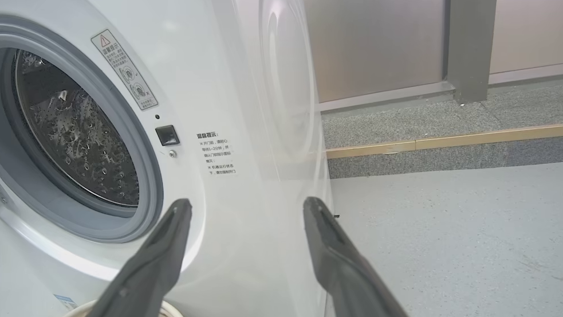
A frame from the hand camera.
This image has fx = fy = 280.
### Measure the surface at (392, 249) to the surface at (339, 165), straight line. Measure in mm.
350

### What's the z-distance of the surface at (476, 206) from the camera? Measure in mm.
791

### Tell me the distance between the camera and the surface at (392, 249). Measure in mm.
720

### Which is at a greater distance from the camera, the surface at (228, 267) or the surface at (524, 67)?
surface at (524, 67)

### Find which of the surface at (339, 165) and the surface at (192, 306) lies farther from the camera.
surface at (339, 165)

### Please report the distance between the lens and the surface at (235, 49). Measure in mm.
255

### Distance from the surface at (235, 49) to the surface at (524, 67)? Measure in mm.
1217

